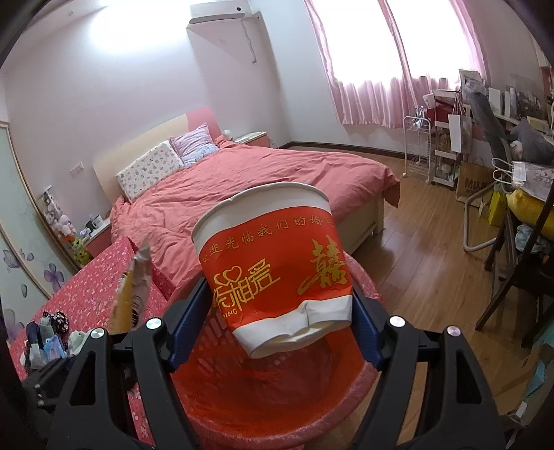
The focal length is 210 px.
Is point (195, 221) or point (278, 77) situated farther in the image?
point (278, 77)

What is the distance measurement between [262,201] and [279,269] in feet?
0.116

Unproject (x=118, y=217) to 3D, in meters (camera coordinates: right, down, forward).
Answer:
(-1.285, -0.068, 1.386)

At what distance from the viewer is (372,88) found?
1.617m

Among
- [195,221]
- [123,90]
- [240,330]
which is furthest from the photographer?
[123,90]

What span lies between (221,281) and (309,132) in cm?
293.0

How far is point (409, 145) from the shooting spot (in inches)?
67.26

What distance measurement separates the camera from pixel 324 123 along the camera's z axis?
94.71 inches

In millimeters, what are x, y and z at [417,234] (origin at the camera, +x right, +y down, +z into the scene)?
(842, 52, 1091)

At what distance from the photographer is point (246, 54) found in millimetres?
2118

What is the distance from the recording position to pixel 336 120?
225.6 cm

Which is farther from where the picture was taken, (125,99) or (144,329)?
(125,99)

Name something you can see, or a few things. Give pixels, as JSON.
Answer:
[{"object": "double bed", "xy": [262, 180]}, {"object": "air conditioner", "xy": [221, 10]}]

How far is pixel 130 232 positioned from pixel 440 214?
2.034 m

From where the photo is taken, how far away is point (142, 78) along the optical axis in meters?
1.509

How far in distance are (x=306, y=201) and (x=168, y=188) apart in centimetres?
175.8

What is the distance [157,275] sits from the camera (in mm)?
501

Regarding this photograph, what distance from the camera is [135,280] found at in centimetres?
12.6
